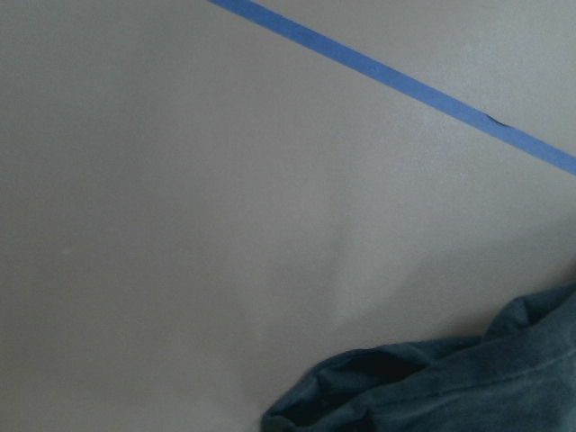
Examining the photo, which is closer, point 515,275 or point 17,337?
point 17,337

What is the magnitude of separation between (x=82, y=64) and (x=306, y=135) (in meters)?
0.106

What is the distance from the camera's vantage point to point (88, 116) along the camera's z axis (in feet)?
0.605

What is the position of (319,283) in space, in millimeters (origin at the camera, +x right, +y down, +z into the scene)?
(14, 30, 192)

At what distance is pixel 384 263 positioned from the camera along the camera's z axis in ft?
0.655

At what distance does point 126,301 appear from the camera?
17.6cm

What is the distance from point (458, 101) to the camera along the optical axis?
0.218 metres

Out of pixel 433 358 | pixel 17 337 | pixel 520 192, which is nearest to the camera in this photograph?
pixel 17 337

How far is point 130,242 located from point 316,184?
0.287ft

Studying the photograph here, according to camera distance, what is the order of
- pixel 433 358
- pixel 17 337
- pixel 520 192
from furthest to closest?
pixel 520 192, pixel 433 358, pixel 17 337

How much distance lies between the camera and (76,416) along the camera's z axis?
16.7cm

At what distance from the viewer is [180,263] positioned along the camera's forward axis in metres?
0.182

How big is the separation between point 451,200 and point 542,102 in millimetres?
80

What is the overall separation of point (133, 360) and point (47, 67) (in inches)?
5.20

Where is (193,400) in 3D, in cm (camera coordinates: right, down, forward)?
(-4.0, 7.6, 17.6)

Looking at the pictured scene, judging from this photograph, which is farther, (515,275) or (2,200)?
(515,275)

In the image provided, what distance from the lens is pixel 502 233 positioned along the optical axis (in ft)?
0.696

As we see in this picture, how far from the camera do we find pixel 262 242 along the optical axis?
190 mm

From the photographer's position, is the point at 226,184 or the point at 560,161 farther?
the point at 560,161

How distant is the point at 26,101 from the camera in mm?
180

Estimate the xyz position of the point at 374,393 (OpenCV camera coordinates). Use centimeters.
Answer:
(3.9, 7.9, 18.7)

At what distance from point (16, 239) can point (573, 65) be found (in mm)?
297

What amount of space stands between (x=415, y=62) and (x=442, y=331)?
0.136 meters
